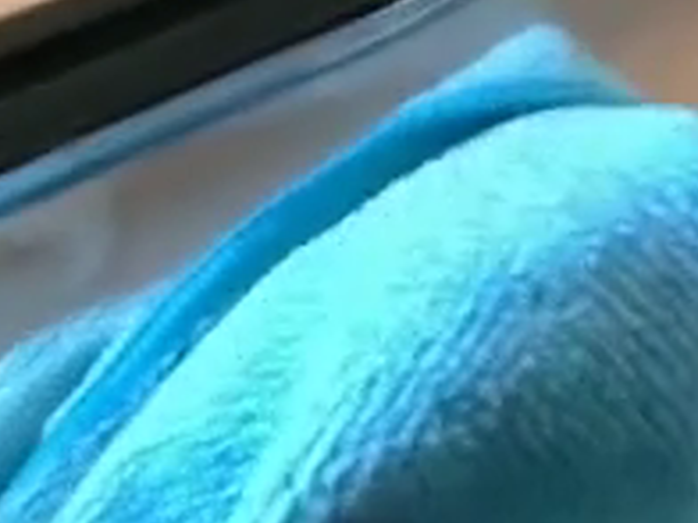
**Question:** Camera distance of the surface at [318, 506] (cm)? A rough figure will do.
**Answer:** 10 cm

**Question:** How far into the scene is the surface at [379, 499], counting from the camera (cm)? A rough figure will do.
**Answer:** 10 cm

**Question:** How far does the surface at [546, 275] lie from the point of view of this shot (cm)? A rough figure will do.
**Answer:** 11 cm

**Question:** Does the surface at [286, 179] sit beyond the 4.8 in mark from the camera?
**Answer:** yep

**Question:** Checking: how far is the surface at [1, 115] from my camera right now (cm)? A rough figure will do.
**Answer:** 20 cm

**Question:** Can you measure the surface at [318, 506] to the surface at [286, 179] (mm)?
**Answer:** 125 mm

